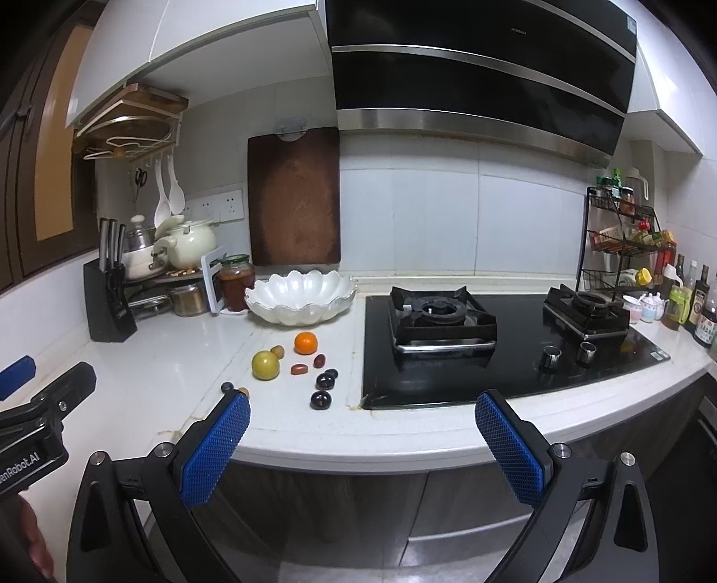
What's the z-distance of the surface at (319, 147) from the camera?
65.7 cm
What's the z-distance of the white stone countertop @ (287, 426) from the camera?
34.0 cm
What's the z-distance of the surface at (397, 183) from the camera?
71.9 cm
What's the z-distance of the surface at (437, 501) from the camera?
38.3 cm
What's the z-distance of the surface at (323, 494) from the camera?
36.4 cm
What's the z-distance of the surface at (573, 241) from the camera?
75.2 cm
